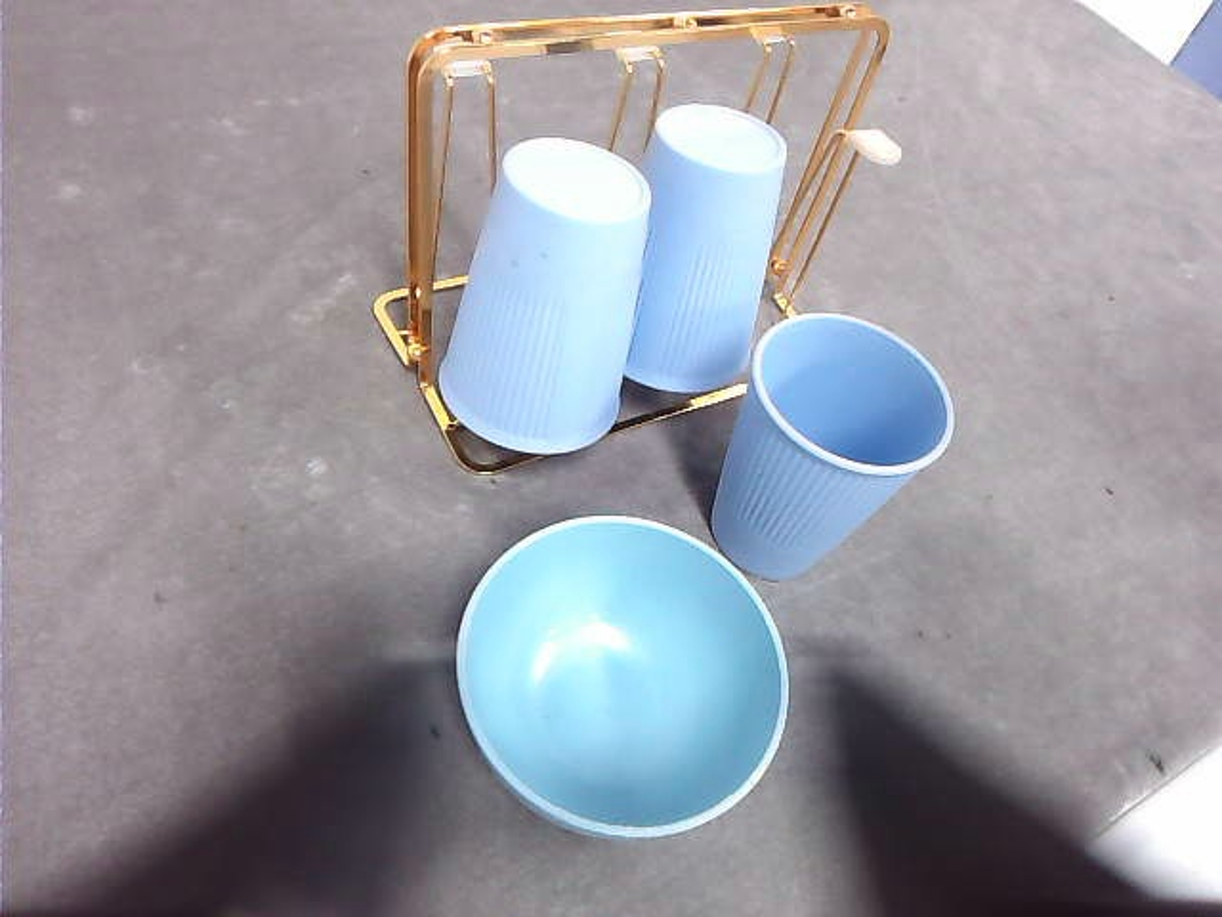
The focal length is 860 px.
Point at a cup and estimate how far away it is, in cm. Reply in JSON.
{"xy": [833, 459], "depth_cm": 32.2}
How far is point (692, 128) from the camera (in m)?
0.361
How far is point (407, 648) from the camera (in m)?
0.356
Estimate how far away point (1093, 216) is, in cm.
68.0
